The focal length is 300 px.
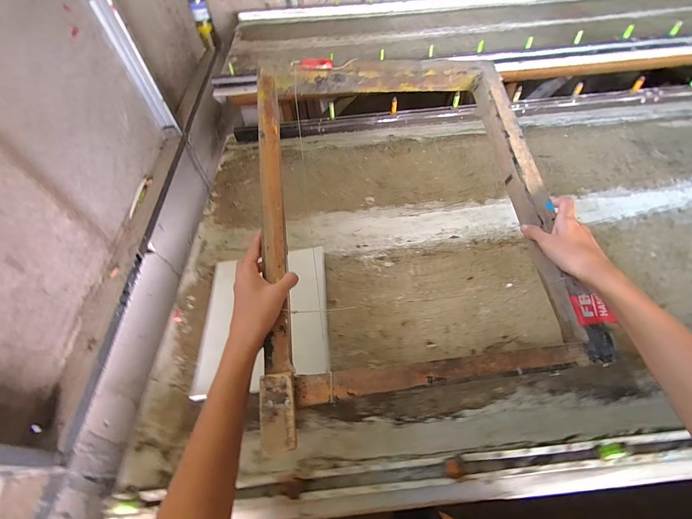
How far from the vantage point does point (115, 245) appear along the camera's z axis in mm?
908

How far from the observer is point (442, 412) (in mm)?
435

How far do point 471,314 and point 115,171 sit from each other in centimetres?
113.7

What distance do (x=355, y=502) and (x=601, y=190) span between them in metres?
0.827

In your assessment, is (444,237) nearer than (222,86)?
Yes

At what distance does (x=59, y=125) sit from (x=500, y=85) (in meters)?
1.065

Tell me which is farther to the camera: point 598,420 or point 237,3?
point 237,3

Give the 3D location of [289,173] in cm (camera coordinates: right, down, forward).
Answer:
(-15.3, -23.1, 80.0)

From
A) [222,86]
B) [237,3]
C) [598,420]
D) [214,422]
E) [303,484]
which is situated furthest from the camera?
[237,3]

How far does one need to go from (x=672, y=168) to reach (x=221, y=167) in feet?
3.891

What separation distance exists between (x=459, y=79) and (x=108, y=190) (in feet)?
3.362

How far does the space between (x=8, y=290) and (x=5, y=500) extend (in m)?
0.389

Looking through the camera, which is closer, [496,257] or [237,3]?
[496,257]

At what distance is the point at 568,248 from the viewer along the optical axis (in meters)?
0.360

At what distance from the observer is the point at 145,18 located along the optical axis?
1266mm

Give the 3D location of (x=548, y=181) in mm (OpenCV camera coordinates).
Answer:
(497, -190, 728)

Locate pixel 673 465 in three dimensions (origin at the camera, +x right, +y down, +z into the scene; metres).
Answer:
(0.389, 0.245, 0.352)

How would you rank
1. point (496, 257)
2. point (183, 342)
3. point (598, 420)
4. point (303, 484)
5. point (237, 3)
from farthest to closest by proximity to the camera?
point (237, 3), point (496, 257), point (183, 342), point (598, 420), point (303, 484)

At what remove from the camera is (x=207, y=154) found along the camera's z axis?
4.952ft

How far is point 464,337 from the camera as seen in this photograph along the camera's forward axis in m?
0.503

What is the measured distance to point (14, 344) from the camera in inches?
23.66

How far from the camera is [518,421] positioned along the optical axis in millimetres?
424

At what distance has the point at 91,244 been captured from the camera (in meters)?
0.829
